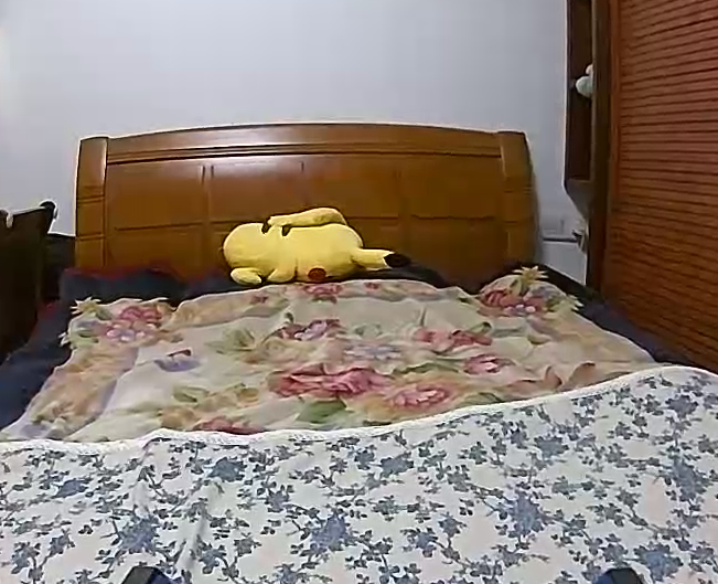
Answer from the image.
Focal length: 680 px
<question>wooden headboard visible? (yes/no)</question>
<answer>yes</answer>
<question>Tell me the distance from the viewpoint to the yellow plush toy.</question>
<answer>around 1.90 m</answer>
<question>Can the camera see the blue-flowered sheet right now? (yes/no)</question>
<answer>yes</answer>
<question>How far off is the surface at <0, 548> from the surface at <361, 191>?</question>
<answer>around 1.62 m</answer>
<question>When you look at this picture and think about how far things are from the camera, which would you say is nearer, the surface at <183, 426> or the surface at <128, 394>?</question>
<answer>the surface at <183, 426></answer>
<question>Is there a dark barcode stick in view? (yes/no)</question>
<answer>no</answer>
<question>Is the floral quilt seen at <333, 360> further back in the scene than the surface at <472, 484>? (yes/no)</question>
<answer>yes</answer>
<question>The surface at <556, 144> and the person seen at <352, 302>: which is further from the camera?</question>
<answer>I can't tell, because I don't see any person.</answer>
